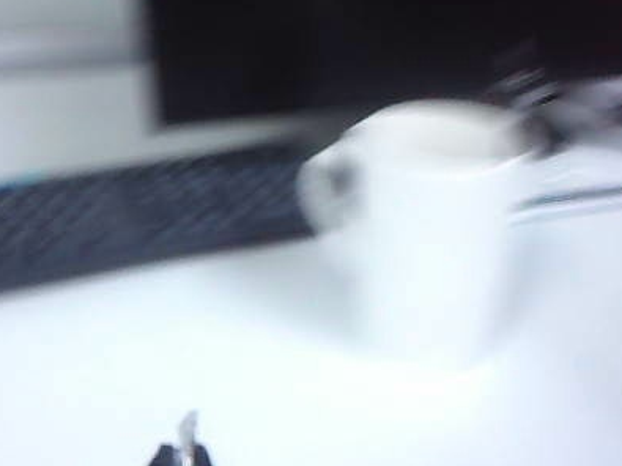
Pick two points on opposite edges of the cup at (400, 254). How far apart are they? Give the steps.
Real span ≈ 13.5 cm
Edge pixels: (384, 352), (427, 100)
Apparent span = √((427 - 384)² + (352 - 100)²) = 256 px
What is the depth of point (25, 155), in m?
0.625
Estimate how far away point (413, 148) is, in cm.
38.6
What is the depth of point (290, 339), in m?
0.392
